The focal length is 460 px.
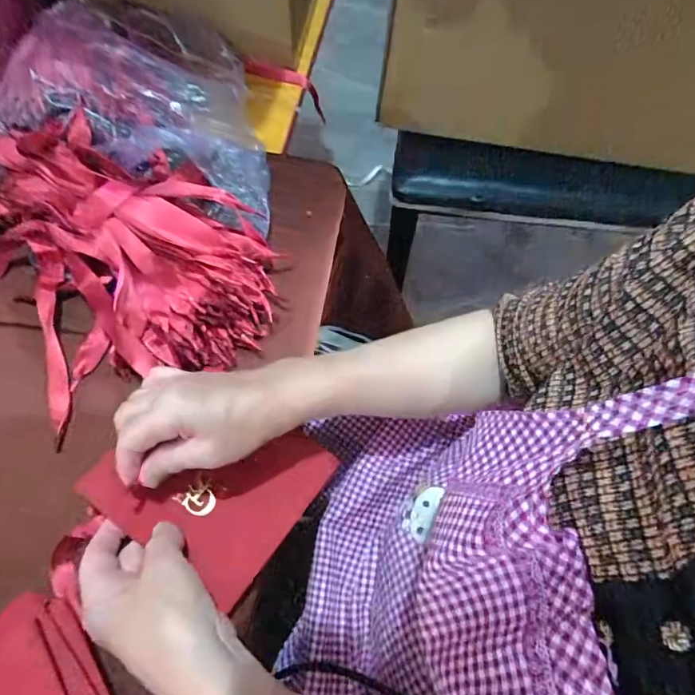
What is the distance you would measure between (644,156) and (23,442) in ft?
3.02

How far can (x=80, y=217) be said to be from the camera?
410 mm

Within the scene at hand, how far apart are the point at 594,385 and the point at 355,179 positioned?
106.1cm

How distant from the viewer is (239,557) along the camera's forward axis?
13.15 inches

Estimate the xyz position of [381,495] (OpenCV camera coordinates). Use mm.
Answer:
(31, 135, 416)

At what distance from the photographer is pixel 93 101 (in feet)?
1.56

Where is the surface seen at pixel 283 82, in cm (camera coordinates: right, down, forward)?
(-9.8, -40.1, 69.4)

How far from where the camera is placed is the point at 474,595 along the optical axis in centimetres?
24.5

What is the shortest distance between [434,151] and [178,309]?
1.375ft

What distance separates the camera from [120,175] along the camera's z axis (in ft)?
1.54

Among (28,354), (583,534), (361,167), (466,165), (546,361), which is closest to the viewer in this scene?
(583,534)

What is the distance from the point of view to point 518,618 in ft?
0.72

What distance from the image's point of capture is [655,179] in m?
0.60

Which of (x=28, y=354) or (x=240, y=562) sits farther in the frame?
(x=28, y=354)

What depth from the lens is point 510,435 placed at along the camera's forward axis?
26.1 centimetres

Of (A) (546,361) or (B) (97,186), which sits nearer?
(A) (546,361)

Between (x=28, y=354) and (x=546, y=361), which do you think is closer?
(x=546, y=361)

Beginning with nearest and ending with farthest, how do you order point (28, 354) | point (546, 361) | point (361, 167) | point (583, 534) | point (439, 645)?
1. point (583, 534)
2. point (439, 645)
3. point (546, 361)
4. point (28, 354)
5. point (361, 167)

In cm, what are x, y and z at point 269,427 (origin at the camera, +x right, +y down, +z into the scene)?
(-5.3, 5.4, 30.6)

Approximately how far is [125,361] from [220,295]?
0.326 feet

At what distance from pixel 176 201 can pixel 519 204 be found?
1.458ft

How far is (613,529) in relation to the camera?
19.9 centimetres

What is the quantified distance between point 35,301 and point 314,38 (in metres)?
1.24
